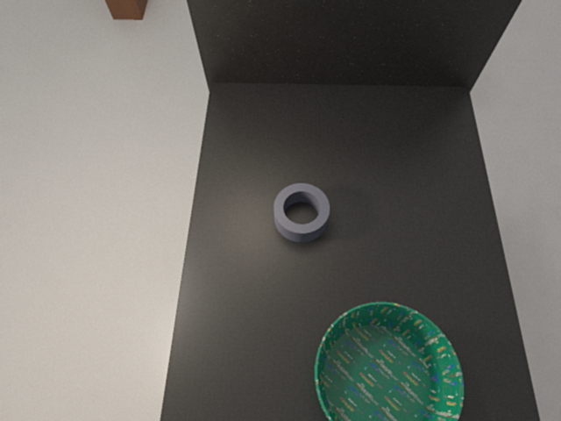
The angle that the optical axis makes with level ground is 64°.
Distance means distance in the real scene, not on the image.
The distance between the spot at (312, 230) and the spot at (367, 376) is 0.286 m.
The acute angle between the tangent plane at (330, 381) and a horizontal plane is 0°.
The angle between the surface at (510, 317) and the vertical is 90°.
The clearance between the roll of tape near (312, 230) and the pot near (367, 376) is 0.178 m.
